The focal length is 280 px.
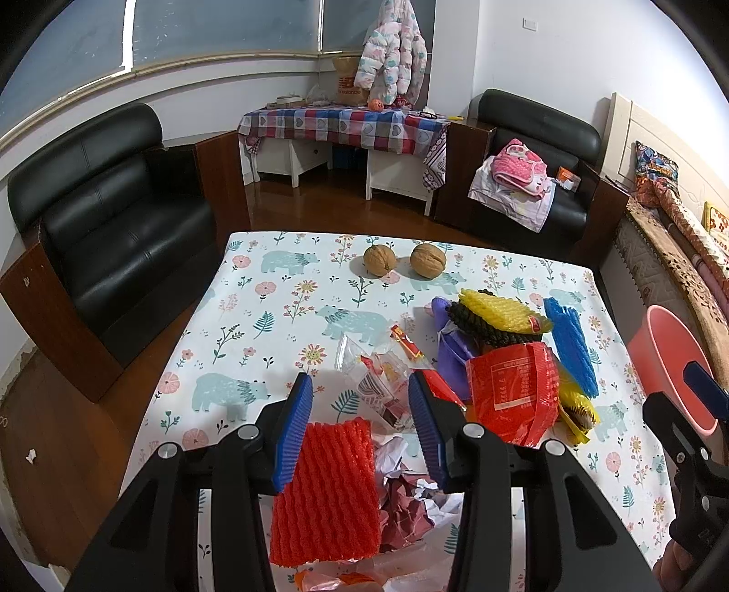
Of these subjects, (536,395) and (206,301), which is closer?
(536,395)

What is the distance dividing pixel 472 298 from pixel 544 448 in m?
0.151

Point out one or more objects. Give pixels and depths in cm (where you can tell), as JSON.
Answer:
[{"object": "yellow foam net", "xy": [497, 310]}, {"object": "table", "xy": [255, 328], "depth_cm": 24.4}, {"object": "red foam net", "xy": [331, 492]}, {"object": "clear wrapper", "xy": [383, 378]}, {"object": "blue foam net", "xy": [570, 346]}, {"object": "pink bin", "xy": [670, 364]}]

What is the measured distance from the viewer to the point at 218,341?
0.749 ft

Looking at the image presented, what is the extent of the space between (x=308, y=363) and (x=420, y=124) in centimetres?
129.5

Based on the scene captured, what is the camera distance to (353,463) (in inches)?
5.27

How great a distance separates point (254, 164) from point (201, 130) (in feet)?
1.735

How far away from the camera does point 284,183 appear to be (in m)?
1.755

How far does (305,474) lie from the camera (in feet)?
0.423

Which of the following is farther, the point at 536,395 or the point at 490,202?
the point at 490,202

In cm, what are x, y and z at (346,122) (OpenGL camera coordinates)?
(-7.9, 96.0, -121.4)

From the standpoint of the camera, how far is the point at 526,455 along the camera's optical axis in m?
0.067

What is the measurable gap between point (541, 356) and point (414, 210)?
4.766 feet

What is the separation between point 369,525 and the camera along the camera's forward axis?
10.4 centimetres

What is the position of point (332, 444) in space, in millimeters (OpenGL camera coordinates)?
(-17, -76, -145)

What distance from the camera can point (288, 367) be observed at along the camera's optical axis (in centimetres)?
21.8

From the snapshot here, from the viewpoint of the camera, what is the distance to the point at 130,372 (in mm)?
681

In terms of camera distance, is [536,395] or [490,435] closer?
[490,435]
